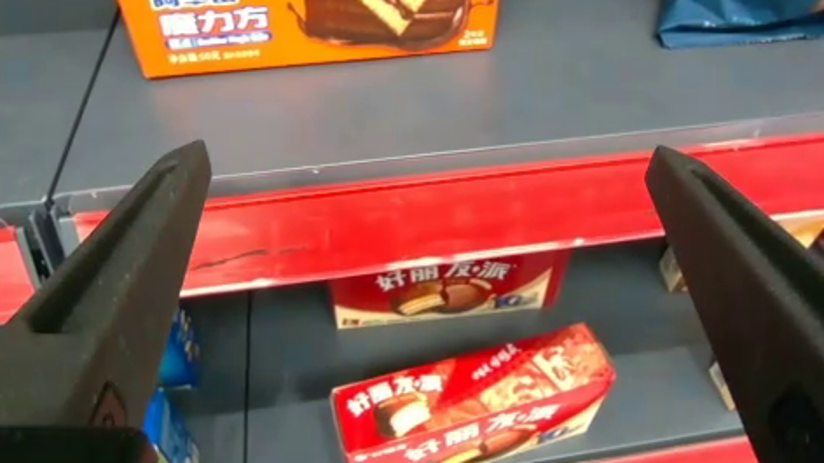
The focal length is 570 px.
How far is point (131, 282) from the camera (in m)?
0.084
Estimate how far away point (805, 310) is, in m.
0.081
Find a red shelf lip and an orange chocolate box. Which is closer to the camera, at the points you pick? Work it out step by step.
Red shelf lip: at (283, 238), depth ≈ 23.6 cm
Orange chocolate box: at (435, 418), depth ≈ 47.4 cm
Compare the depths: 23.6 < 47.4
Answer: red shelf lip
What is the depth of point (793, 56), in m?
0.298
